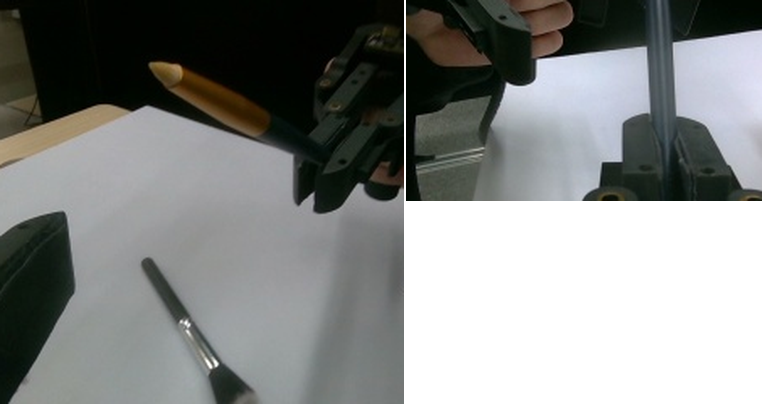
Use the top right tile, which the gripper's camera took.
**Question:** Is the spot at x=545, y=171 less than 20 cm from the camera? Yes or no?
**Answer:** no

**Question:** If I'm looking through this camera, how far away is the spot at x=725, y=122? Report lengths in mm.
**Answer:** 364 mm

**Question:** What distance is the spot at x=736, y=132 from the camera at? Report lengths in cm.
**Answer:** 34.8 cm

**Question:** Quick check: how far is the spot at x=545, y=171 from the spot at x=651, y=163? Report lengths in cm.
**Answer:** 27.6 cm

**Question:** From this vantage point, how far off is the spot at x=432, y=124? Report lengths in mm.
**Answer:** 1844 mm

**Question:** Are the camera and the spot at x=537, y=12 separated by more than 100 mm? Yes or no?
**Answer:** yes

